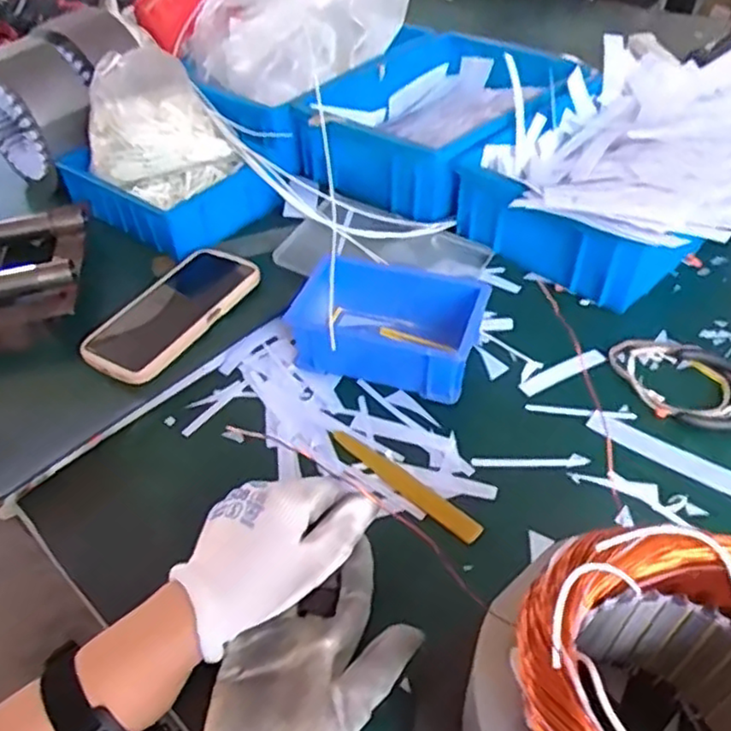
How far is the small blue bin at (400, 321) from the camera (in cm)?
55.6
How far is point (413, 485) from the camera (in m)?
0.478
